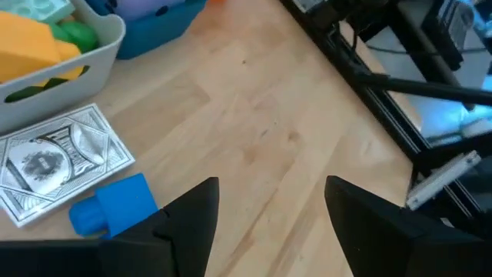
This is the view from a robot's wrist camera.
Prompt: After a horizontal flip of this photo, the white printed packet seen at <58, 158> would be on which side of the gripper: right or left?
Response: Right.

Prompt: When the gripper slides sideways to push the blue brick seen at <115, 206>, which side of the gripper trails, right or left, from the camera's view?
Response: Right.

